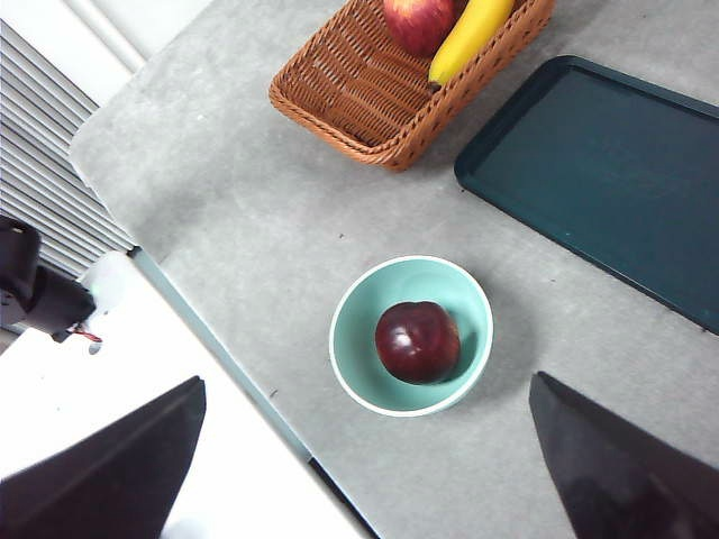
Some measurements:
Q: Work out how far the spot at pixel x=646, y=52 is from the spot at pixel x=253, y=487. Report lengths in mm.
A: ~505 mm.
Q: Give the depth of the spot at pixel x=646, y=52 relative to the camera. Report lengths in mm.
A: ~455 mm.
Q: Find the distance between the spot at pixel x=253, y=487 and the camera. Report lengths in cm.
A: ~40.6 cm.
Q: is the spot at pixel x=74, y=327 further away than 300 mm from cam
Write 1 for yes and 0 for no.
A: 1
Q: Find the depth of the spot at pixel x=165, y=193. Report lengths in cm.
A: ~60.6 cm.
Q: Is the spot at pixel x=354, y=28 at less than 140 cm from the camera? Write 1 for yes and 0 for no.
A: 1
